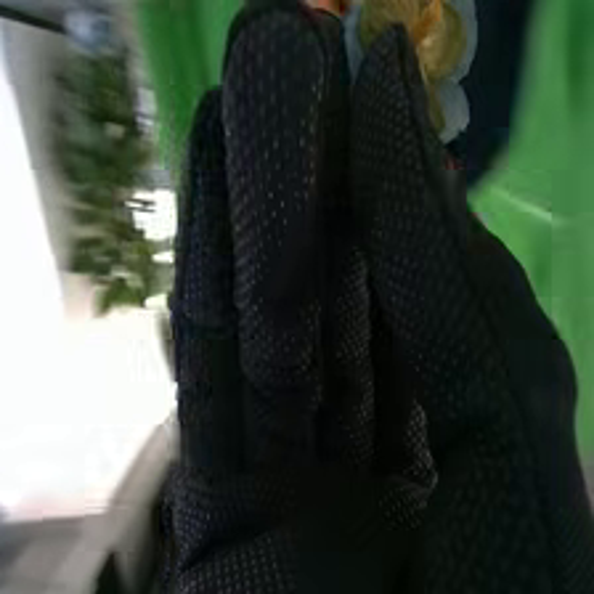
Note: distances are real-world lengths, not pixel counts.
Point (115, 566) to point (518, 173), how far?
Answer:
~122.8 inches.
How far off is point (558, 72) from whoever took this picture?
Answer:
~41.3 inches.
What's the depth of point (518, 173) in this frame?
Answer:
~45.1 inches.
